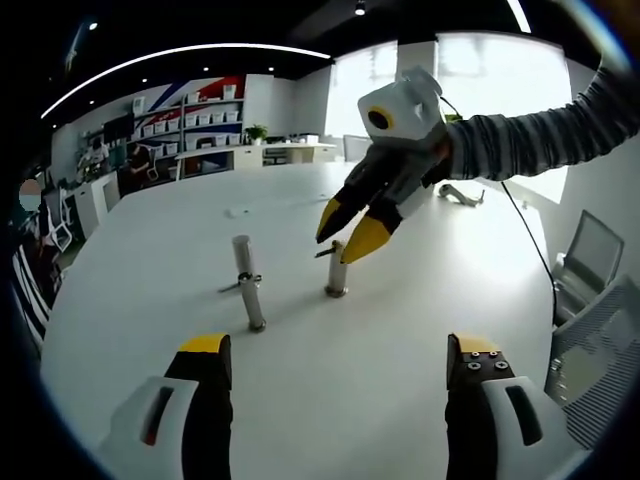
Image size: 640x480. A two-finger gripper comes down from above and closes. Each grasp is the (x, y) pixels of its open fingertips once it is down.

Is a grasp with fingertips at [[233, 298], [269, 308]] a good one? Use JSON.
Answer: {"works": true}

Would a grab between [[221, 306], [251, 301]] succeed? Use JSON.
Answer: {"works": false, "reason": "finger_hits_object"}

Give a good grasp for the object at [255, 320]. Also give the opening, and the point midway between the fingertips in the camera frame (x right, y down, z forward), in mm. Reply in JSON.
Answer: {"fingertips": [[232, 306], [270, 298]], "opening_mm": 36, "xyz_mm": [-74, 52, 174]}

